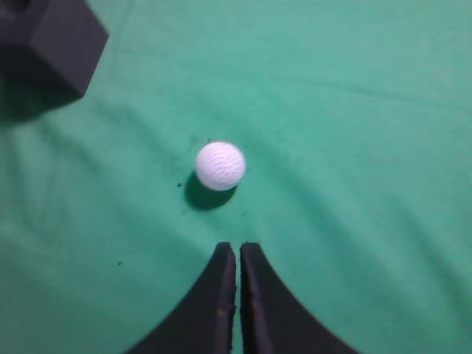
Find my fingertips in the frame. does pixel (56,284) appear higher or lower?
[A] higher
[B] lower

[B] lower

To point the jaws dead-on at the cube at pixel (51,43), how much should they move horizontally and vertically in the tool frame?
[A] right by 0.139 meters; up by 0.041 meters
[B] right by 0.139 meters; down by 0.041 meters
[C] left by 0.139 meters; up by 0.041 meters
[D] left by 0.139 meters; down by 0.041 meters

[C] left by 0.139 meters; up by 0.041 meters

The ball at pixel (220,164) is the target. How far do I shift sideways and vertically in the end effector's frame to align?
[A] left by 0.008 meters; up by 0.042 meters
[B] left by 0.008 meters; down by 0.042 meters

[B] left by 0.008 meters; down by 0.042 meters

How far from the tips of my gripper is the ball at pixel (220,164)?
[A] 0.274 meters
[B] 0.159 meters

[B] 0.159 meters

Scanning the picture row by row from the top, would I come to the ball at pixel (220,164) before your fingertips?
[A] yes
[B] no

[A] yes

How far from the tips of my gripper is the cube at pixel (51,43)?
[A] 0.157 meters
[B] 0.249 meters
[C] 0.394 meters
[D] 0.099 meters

[B] 0.249 meters

